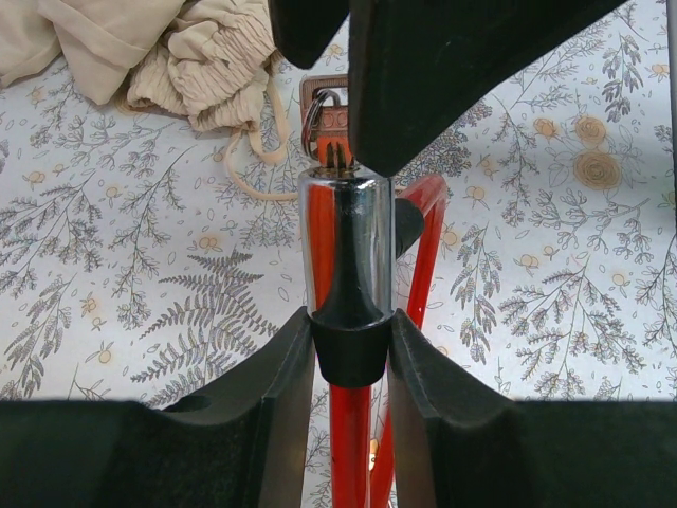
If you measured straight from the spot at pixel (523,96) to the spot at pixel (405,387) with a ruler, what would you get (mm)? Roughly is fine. 389mm
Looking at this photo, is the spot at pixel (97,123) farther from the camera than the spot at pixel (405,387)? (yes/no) yes
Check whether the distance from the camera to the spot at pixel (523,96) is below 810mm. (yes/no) yes
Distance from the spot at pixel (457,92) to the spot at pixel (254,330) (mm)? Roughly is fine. 269mm
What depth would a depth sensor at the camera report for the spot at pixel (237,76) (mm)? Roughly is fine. 371mm
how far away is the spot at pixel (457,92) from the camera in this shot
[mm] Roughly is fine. 87mm
